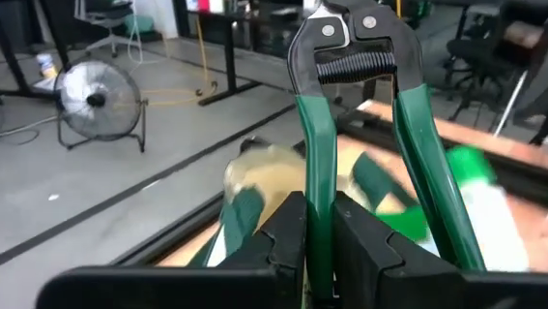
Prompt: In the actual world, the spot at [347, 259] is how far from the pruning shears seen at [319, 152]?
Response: 0.1 feet

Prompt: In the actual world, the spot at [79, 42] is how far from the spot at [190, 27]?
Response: 5.2 feet

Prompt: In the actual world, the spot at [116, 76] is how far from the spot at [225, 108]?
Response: 3.1 feet

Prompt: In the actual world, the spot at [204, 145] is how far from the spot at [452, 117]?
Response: 6.6 feet

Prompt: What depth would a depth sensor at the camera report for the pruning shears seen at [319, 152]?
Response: 0.3 feet

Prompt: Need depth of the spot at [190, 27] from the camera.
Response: 15.5 feet

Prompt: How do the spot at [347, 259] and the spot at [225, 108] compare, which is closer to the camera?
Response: The spot at [347, 259]

